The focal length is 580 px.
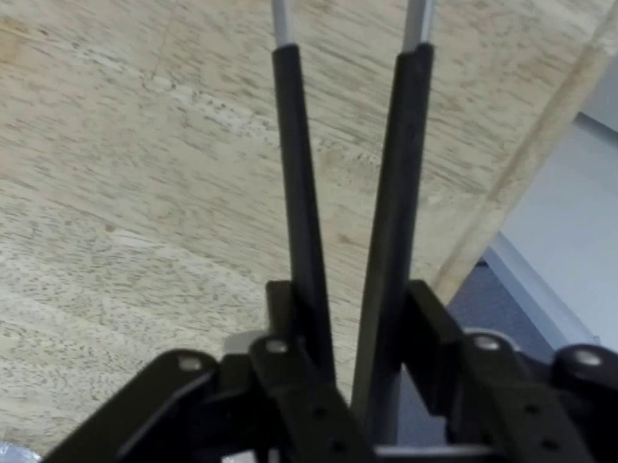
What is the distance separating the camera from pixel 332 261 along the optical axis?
24.8 centimetres

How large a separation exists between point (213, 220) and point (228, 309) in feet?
0.15

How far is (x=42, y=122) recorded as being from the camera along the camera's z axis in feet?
0.68

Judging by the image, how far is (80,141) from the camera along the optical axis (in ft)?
0.70

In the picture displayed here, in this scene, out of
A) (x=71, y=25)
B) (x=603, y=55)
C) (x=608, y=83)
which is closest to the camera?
(x=71, y=25)

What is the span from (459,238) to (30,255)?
0.18 metres

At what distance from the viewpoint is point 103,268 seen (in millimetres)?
239

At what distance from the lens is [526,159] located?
0.24m

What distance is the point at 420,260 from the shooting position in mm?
252

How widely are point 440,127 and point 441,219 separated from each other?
0.128ft

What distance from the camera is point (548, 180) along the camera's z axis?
63.2 cm

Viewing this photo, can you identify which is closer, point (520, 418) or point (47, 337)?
point (520, 418)

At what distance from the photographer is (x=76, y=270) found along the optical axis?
0.24 meters

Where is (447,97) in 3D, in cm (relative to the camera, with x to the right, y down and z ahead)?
(4.9, -4.8, 22.1)

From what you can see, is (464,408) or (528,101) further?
(528,101)

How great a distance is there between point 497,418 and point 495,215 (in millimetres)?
161

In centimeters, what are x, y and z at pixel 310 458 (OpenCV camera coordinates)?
(0.0, 3.3, 8.5)

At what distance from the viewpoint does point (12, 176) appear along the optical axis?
21.5cm

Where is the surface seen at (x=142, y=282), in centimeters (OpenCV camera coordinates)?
(-7.2, 2.2, 24.4)

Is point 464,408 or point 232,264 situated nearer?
point 464,408

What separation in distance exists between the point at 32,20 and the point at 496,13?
0.515 ft

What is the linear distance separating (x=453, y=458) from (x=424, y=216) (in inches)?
6.06

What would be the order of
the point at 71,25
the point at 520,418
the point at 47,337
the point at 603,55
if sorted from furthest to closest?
the point at 47,337 → the point at 603,55 → the point at 71,25 → the point at 520,418
